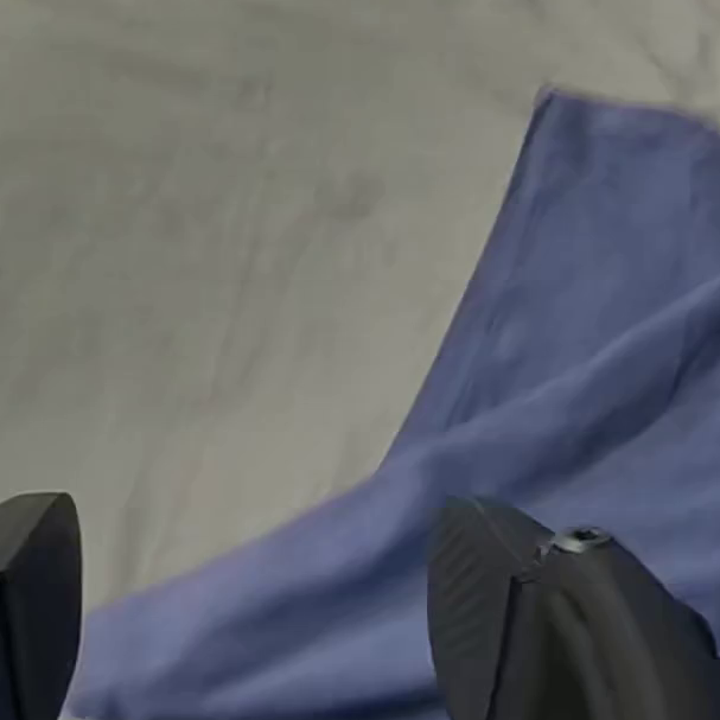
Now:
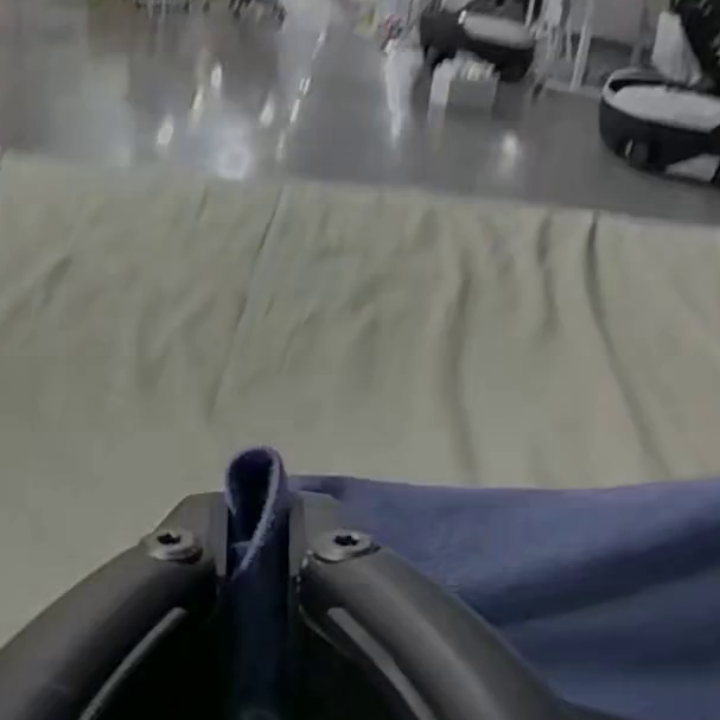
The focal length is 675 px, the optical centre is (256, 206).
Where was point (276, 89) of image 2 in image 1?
out of view
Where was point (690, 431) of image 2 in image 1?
out of view
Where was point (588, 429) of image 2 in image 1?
out of view
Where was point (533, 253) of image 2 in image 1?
out of view
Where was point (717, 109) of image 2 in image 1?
out of view
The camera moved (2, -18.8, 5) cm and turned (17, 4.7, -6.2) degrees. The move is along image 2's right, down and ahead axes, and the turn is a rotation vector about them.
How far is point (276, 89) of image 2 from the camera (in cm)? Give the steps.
Match in image 1: out of view, so can't triangulate
Estimated depth ≈ 347.8 cm
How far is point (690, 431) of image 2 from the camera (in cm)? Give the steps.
Match in image 1: out of view, so can't triangulate
Estimated depth ≈ 51.2 cm
